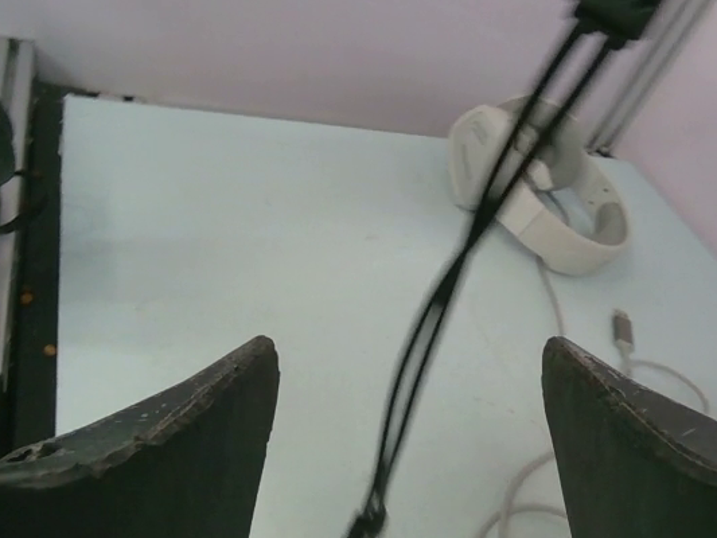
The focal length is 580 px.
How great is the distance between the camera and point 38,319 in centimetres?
37.8

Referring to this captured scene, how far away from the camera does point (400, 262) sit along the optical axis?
49.9 cm

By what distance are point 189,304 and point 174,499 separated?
0.330 m

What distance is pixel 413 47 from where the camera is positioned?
0.670 m

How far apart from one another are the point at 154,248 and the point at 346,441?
0.198m

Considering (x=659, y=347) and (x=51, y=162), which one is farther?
(x=659, y=347)

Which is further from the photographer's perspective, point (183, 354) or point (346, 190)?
point (346, 190)

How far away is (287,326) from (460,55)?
44.3cm

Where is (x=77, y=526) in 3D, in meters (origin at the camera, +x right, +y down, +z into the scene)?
(-0.030, 0.027, 0.063)

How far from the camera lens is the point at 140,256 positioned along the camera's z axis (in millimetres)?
423

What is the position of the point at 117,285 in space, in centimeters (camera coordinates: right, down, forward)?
(-15.9, 1.1, 40.0)

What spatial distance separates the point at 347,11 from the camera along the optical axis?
61.9 cm

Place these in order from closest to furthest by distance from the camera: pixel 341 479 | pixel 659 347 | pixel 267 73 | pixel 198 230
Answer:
pixel 341 479
pixel 198 230
pixel 659 347
pixel 267 73

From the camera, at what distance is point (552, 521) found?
0.363m

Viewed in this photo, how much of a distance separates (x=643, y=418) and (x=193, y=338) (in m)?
0.339

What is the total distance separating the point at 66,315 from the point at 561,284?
1.364 ft

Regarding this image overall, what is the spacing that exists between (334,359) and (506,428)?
0.133m

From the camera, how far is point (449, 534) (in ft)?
1.112

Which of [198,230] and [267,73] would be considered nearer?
[198,230]

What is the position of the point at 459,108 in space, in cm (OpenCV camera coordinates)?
(13.3, -20.9, 75.0)

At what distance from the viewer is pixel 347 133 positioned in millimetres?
620

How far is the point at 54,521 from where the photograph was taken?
0.060 metres

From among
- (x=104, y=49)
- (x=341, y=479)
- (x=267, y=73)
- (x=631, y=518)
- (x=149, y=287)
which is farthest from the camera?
(x=267, y=73)
